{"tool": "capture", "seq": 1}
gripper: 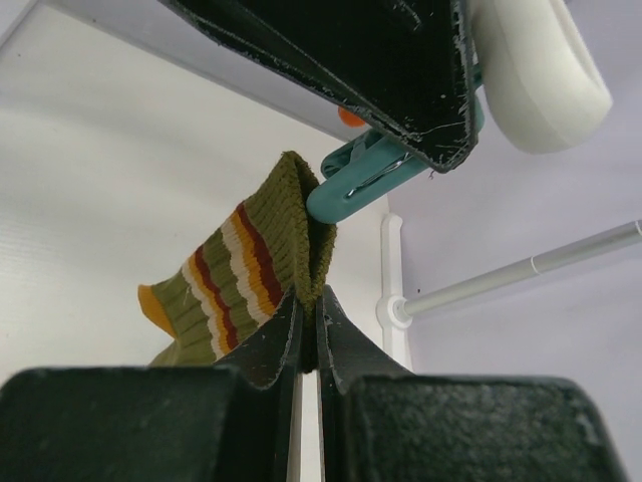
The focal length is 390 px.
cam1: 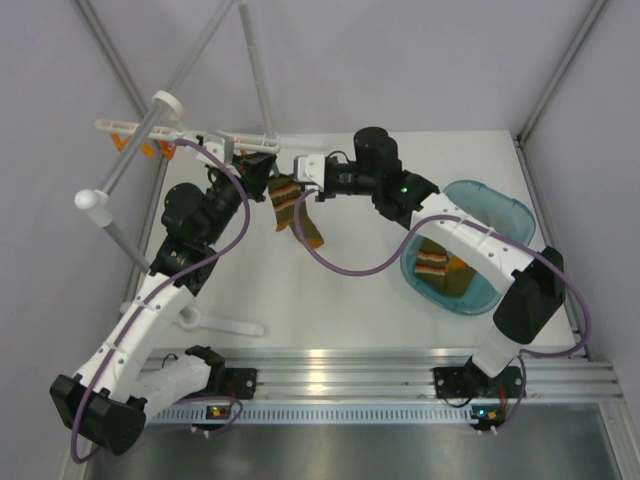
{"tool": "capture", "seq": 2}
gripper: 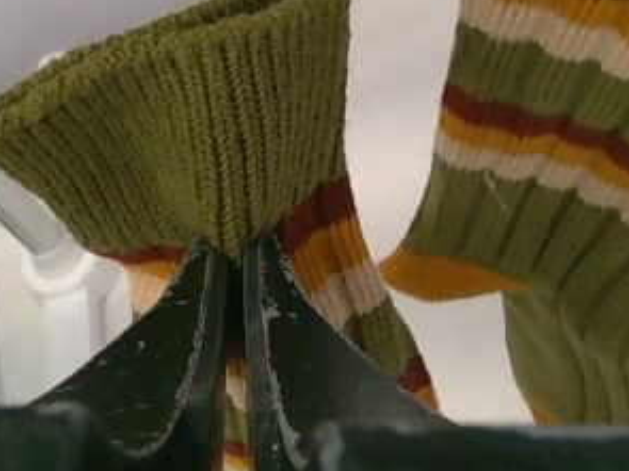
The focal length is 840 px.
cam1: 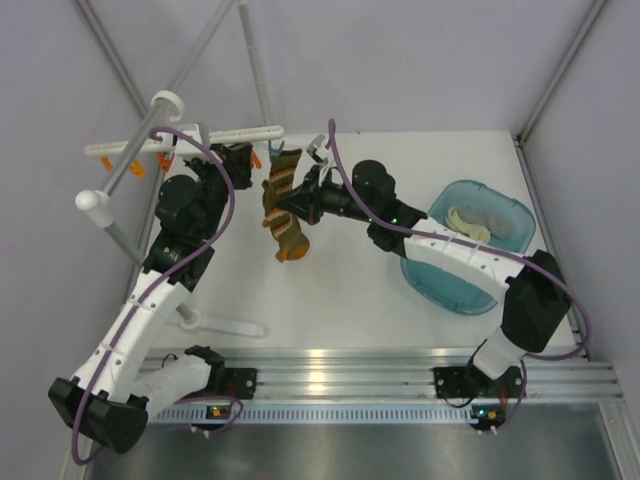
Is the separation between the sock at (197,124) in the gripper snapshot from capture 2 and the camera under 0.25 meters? yes
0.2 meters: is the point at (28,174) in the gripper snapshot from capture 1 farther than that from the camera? yes
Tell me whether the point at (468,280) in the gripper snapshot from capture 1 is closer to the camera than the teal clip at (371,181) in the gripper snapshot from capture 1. no
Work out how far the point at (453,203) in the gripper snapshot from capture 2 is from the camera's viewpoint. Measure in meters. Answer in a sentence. The range from the camera to the point at (453,203) in the gripper snapshot from capture 2 is 0.207 meters.
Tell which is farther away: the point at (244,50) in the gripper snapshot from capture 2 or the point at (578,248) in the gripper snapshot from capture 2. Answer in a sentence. Of the pair the point at (244,50) in the gripper snapshot from capture 2 and the point at (578,248) in the gripper snapshot from capture 2, the one farther out is the point at (578,248) in the gripper snapshot from capture 2.
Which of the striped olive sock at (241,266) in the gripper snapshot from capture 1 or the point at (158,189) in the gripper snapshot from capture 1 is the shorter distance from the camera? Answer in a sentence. Out of the striped olive sock at (241,266) in the gripper snapshot from capture 1 and the point at (158,189) in the gripper snapshot from capture 1, closest to the camera is the striped olive sock at (241,266) in the gripper snapshot from capture 1.
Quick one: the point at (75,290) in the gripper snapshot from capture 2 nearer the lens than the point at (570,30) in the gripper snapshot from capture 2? no
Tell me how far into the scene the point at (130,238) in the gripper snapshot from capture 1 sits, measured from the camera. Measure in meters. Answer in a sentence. Judging by eye, the point at (130,238) in the gripper snapshot from capture 1 is 0.437 meters from the camera.
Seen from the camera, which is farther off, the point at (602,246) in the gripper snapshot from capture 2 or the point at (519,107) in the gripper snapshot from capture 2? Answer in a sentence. Looking at the point at (602,246) in the gripper snapshot from capture 2 and the point at (519,107) in the gripper snapshot from capture 2, the one further back is the point at (602,246) in the gripper snapshot from capture 2.
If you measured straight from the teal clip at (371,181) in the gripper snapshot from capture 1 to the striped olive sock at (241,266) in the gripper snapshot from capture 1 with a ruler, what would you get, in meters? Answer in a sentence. Going straight from the teal clip at (371,181) in the gripper snapshot from capture 1 to the striped olive sock at (241,266) in the gripper snapshot from capture 1 covers 0.080 meters.
